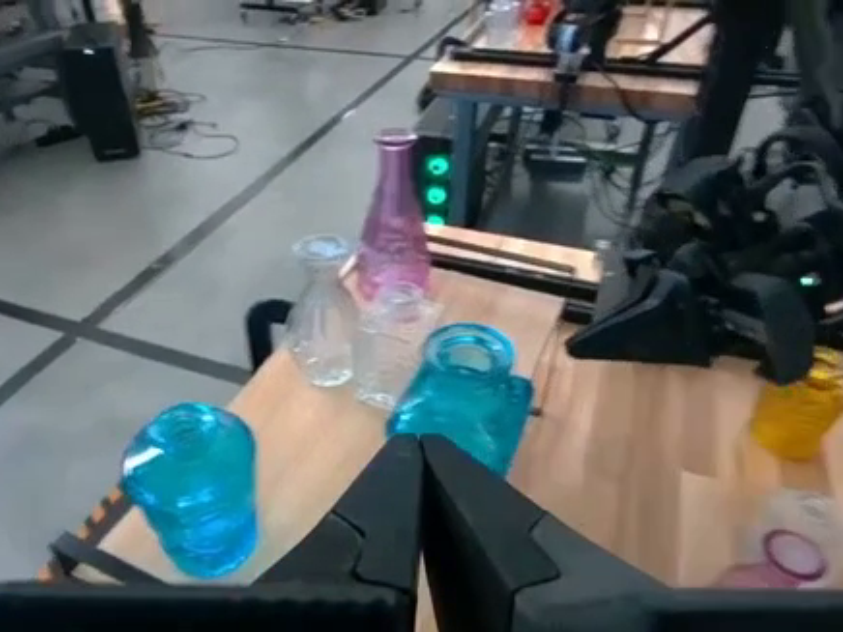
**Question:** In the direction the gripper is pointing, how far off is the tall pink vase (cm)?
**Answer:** 44.3 cm

